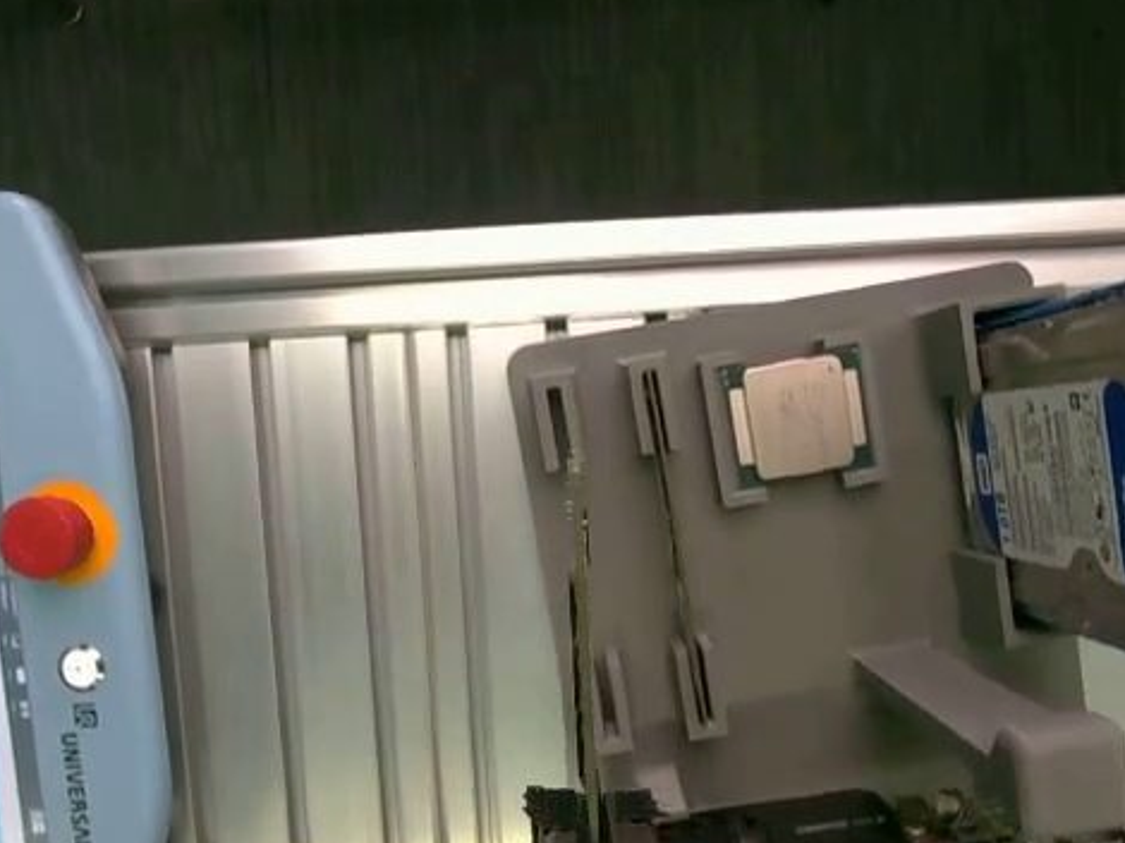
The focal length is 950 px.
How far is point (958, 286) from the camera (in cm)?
36.5
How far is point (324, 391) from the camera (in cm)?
37.8
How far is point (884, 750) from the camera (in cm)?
37.6
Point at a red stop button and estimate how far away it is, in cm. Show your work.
Location: (46, 530)
Endpoints: (46, 496), (46, 580)
Size in pixels = 580 - 496 = 84 px
Real size: about 2.9 cm
Distance = focal length * real size / size in pixels = 950 * 2.9 / 84 = 32.8 cm
